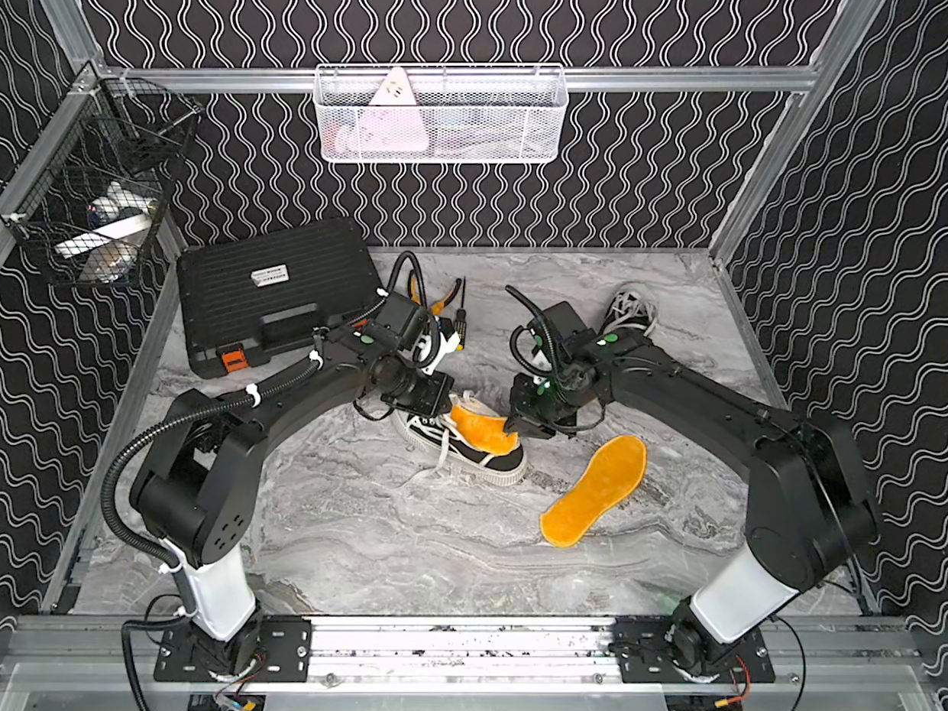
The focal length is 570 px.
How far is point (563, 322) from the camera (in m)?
0.725
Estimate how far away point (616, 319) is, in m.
1.024
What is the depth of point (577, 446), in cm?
95.0
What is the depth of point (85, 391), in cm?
93.6
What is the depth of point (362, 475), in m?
0.920
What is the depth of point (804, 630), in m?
0.789
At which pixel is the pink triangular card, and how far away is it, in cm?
(380, 131), 89.6 cm
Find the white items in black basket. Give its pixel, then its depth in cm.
(108, 253), 83.9 cm
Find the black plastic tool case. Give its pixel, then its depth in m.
(241, 300), 1.057 m
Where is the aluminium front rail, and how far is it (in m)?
(57, 657), 0.762 m
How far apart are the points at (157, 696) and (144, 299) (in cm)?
70.2
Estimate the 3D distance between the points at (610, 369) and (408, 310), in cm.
25.6
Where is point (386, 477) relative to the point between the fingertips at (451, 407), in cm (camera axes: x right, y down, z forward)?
-10.4, 11.6, 2.8
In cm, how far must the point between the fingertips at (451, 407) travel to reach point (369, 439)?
16.6
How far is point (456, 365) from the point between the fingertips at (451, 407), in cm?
16.9
